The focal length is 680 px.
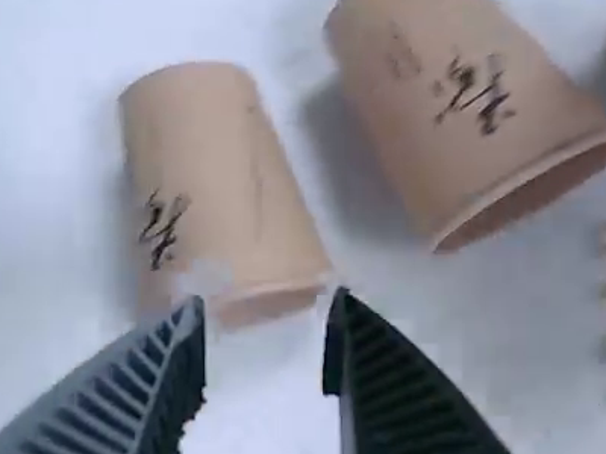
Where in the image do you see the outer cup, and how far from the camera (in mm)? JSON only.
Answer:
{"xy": [214, 191], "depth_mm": 210}

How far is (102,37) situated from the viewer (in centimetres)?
29.5

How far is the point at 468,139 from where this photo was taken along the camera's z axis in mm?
196

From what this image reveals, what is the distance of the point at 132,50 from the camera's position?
0.956 feet

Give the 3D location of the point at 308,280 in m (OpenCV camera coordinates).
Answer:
(0.002, 0.017, 0.212)

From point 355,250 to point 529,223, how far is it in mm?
64

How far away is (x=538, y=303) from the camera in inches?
10.13

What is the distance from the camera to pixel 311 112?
27.6 centimetres

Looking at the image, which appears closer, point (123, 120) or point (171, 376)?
point (171, 376)

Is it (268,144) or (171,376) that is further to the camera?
(268,144)

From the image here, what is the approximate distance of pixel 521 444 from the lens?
255 mm

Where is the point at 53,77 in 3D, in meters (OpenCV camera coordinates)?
(-0.112, -0.067, 0.298)

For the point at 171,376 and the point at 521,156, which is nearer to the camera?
the point at 171,376

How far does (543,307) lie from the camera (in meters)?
0.257

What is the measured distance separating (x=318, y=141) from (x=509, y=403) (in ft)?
0.393

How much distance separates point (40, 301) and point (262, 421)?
0.357 feet

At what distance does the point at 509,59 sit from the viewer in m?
0.200

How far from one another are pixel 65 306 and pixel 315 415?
0.115m
